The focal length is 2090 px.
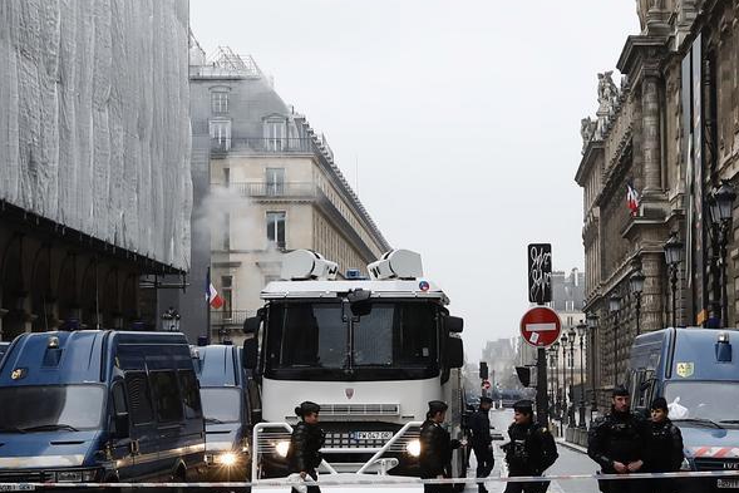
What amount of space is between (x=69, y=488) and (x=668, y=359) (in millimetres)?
7728

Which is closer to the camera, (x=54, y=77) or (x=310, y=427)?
(x=310, y=427)

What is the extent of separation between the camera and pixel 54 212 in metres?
47.3

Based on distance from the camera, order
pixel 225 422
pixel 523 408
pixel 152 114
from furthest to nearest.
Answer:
pixel 152 114
pixel 225 422
pixel 523 408

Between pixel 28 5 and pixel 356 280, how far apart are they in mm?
20747

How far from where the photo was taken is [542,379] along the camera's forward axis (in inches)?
1176

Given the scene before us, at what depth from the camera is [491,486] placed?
34874mm

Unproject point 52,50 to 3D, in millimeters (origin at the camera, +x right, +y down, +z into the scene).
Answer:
(-7211, -4443, 47239)

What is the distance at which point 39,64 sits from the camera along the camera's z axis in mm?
46002

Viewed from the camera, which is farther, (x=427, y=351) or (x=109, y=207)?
(x=109, y=207)

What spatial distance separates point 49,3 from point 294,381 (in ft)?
75.7

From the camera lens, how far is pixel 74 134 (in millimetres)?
49188

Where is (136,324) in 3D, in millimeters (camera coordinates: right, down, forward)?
(-7487, 2494, 67074)

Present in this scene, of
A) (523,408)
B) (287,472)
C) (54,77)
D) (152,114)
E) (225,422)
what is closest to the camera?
(523,408)

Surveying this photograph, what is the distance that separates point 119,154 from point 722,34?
23.4m

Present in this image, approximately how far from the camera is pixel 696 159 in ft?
231

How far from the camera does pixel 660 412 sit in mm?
20916

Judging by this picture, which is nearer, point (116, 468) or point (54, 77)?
point (116, 468)

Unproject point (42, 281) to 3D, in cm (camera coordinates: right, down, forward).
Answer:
(-875, 94, 5579)

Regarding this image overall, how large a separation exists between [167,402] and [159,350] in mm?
735

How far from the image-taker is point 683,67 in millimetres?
75788

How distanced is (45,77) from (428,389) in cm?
2285

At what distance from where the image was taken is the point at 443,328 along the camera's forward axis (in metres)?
26.6
